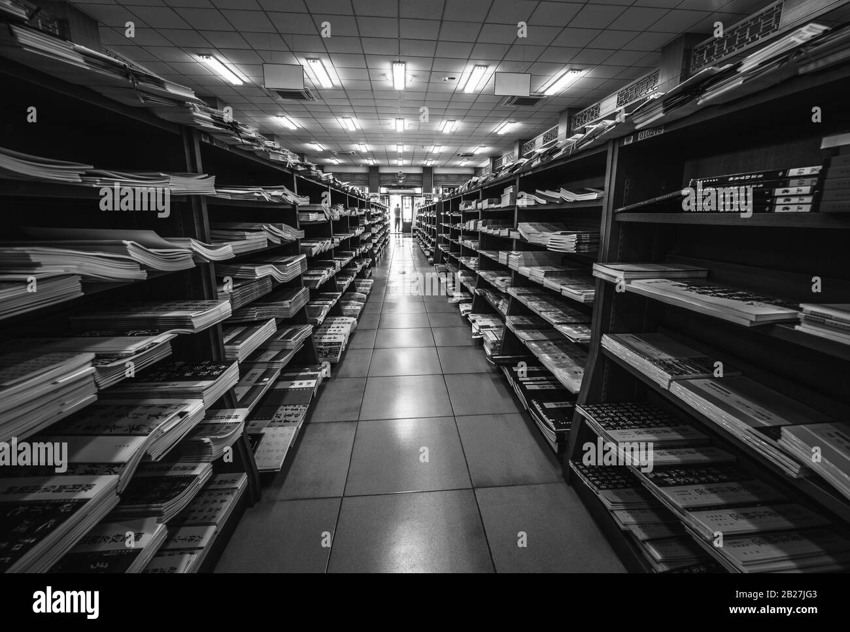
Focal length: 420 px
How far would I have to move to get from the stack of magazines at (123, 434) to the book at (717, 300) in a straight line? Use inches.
34.9
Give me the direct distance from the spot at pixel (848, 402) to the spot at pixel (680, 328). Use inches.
12.3
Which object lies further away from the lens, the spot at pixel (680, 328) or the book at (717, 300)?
spot at pixel (680, 328)
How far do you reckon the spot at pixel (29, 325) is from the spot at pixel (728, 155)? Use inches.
49.0
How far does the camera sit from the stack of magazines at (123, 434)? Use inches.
24.6
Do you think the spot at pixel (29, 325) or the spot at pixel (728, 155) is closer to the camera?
spot at pixel (29, 325)
